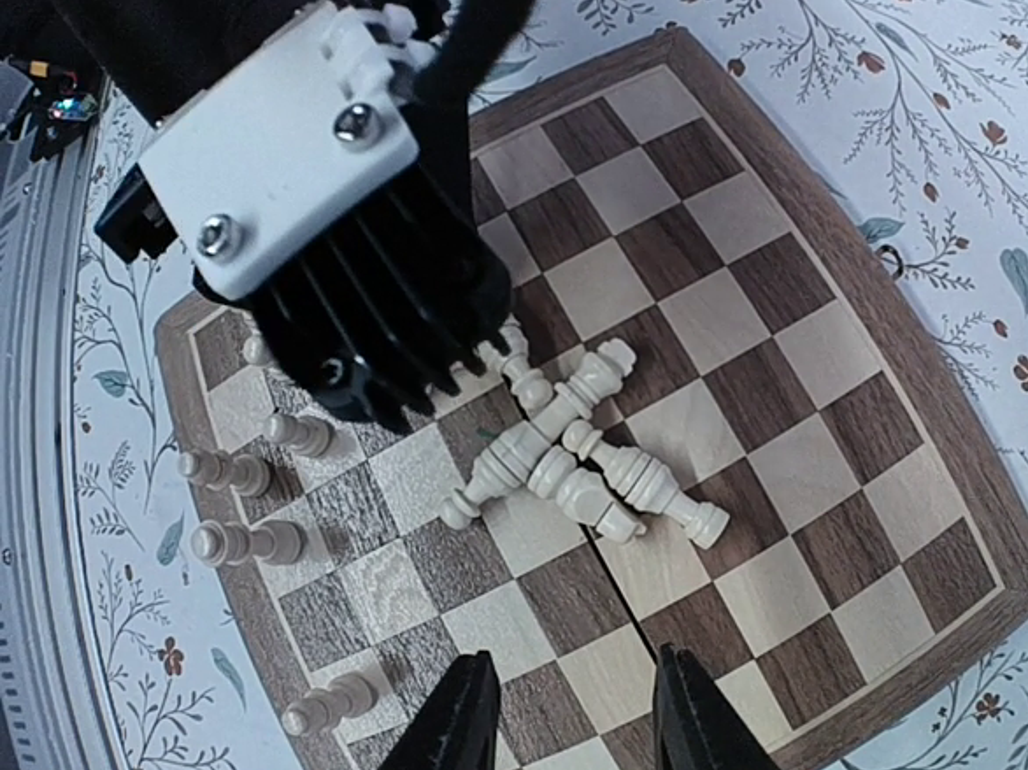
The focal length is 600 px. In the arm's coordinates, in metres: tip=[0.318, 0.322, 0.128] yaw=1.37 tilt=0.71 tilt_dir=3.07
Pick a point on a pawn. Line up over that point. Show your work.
Pawn: pixel (348, 695)
Spot straight below the gripper: (604, 608)
Error right in the picture ≈ -0.087 m
Error up in the picture ≈ -0.033 m
Picture right, in the arm's axes = (cos(yaw), sin(yaw)) = (cos(1.37), sin(1.37)) = (0.199, 0.980)
Picture up, in the arm's axes = (-sin(yaw), cos(yaw)) = (-0.980, 0.199)
Move = error right * picture right + error up * picture up = -0.087 * (0.199, 0.980) + (-0.033) * (-0.980, 0.199) = (0.015, -0.092) m
New position = tip + move = (0.318, 0.322) + (0.015, -0.092) = (0.333, 0.230) m
Distance to move = sqrt(0.015^2 + (-0.092)^2) = 0.093 m
Lined up before the move (within 0.02 m)? 0.093 >= 0.02, so no
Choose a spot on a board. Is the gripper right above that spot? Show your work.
Board: pixel (653, 216)
Spot straight below the gripper: (604, 608)
Error right in the picture ≈ 0.024 m
Error up in the picture ≈ 0.138 m
Picture right, in the arm's axes = (cos(yaw), sin(yaw)) = (cos(1.37), sin(1.37)) = (0.199, 0.980)
Picture up, in the arm's axes = (-sin(yaw), cos(yaw)) = (-0.980, 0.199)
Move = error right * picture right + error up * picture up = 0.024 * (0.199, 0.980) + 0.138 * (-0.980, 0.199) = (-0.130, 0.051) m
New position = tip + move = (0.318, 0.322) + (-0.130, 0.051) = (0.188, 0.373) m
Distance to move = sqrt((-0.130)^2 + 0.051^2) = 0.140 m
Lined up (within 0.02 m)? 0.140 >= 0.02, so no
